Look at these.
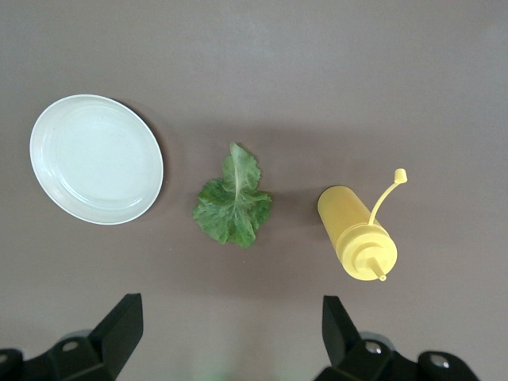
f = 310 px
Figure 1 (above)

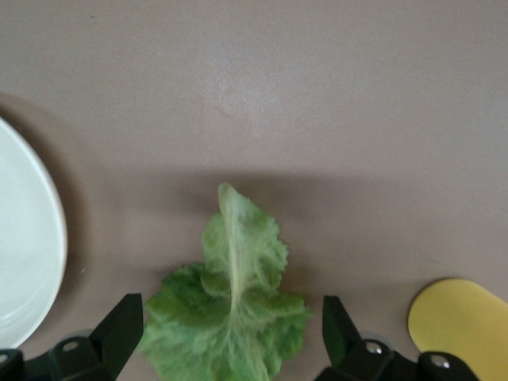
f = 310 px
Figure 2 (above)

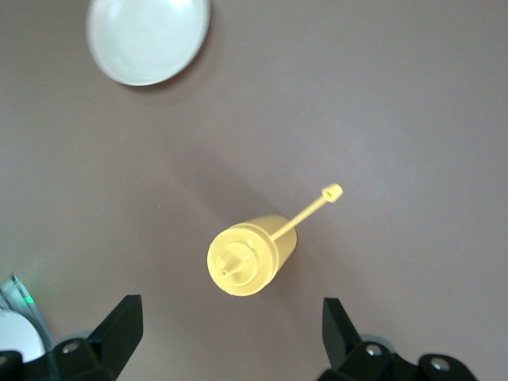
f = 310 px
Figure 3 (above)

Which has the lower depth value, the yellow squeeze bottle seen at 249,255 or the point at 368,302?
The yellow squeeze bottle seen at 249,255

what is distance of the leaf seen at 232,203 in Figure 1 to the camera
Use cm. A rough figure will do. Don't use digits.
Forty-seven centimetres

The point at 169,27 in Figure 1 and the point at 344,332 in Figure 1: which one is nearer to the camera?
The point at 344,332 in Figure 1

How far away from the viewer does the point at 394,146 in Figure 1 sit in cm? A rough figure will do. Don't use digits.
Forty-six centimetres

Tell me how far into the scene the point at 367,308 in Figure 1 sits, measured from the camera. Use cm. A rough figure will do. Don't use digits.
Fifty-six centimetres

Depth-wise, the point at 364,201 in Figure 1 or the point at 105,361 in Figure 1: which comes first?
The point at 105,361 in Figure 1

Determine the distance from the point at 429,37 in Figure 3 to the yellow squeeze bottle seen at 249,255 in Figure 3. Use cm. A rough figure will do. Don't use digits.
Thirty-five centimetres

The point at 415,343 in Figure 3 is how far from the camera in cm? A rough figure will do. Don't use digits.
Thirty-eight centimetres

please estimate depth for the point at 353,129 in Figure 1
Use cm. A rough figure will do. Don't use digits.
Forty-five centimetres

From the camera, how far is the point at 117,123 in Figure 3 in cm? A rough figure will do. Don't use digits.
Forty-nine centimetres

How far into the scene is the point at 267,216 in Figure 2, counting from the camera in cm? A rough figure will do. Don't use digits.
Twenty centimetres

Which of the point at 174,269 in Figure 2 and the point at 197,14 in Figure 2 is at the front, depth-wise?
The point at 197,14 in Figure 2

